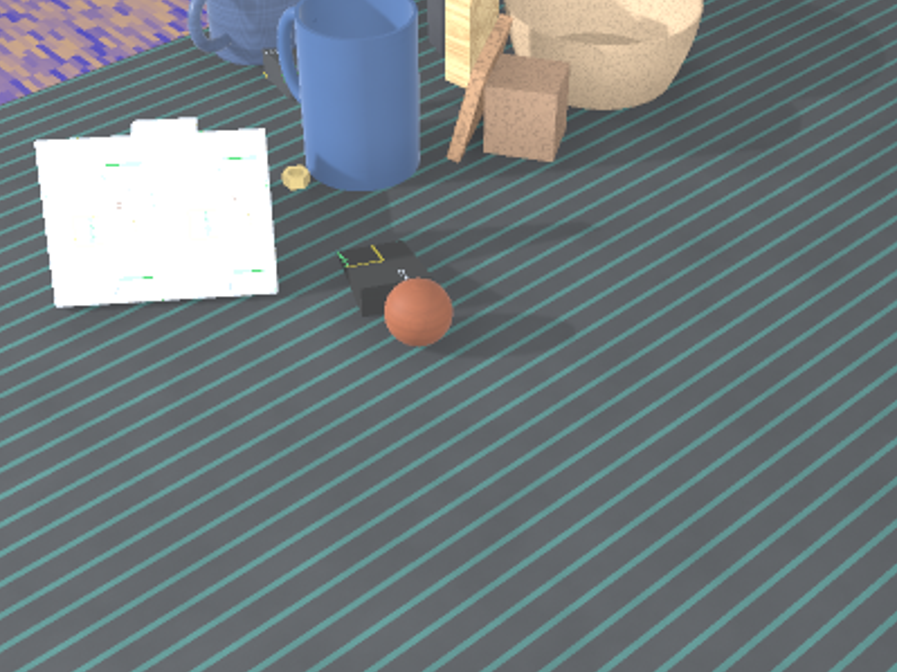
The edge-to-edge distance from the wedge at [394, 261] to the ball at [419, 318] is 0.9 centimeters.
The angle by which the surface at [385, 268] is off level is 17°.
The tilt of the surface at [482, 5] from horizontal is 89°.
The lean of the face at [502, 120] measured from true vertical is 0°.
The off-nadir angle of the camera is 50°.
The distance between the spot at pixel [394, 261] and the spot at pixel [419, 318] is 8.2 centimeters.
